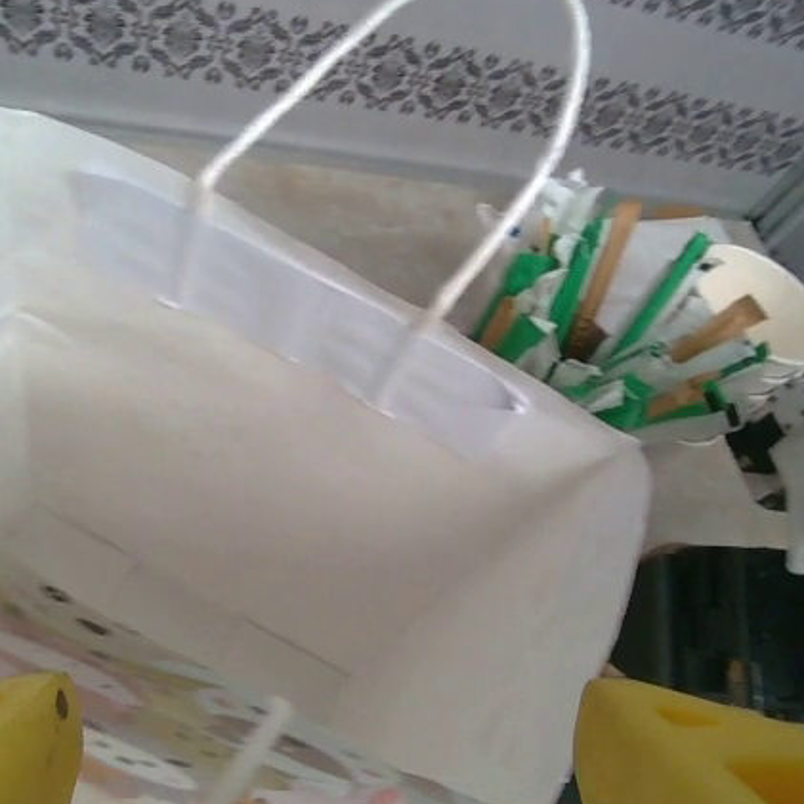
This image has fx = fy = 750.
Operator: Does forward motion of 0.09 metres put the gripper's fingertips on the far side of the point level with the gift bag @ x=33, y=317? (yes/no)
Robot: No
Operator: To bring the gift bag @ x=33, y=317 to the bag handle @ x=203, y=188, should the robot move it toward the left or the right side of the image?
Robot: right
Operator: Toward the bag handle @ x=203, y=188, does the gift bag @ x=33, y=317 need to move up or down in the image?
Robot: up
